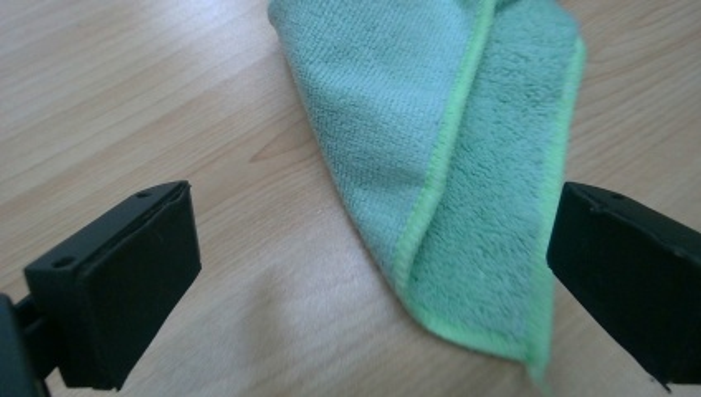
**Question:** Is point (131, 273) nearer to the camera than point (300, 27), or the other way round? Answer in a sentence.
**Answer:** Point (131, 273) sits closer.

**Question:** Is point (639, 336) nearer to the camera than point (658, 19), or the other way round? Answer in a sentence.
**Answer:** Point (639, 336) sits closer.

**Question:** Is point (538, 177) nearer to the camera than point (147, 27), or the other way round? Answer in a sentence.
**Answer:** Point (538, 177) sits closer.

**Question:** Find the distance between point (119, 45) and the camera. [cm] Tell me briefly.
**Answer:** Approximately 18.3 cm.

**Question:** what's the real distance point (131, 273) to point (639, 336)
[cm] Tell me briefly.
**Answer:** Roughly 9.4 cm.

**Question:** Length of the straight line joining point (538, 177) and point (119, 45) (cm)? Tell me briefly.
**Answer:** About 20.9 cm apart.

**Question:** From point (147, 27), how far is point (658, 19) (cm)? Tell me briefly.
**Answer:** Close to 26.1 cm.

